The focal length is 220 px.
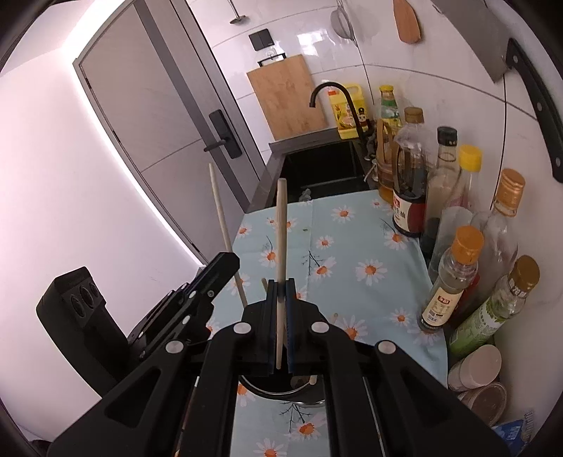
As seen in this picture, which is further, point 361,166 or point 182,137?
point 182,137

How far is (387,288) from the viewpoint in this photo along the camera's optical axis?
34.8 centimetres

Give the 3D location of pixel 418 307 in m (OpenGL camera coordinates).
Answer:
(0.236, -0.127, -0.297)

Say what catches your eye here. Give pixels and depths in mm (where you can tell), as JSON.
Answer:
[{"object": "daisy-print cloth", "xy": [355, 253], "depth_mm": 432}, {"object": "holder", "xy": [278, 390]}]

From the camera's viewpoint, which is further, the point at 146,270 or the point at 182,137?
the point at 146,270

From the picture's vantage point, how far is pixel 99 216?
39.78 inches

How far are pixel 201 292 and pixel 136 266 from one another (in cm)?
146.8

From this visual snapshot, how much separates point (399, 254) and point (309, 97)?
0.754 meters

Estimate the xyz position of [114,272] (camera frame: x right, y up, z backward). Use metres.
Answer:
(-1.070, -0.261, -1.086)

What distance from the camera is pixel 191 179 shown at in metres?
1.239

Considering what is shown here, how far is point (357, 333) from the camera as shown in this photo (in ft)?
1.028

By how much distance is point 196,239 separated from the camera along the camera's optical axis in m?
1.638

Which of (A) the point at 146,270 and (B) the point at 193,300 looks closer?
(B) the point at 193,300

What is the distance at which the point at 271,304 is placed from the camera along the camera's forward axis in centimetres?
9.4

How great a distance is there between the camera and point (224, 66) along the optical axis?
734 millimetres

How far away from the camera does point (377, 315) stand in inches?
12.64

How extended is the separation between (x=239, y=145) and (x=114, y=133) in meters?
0.911

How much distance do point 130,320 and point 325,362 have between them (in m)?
1.590
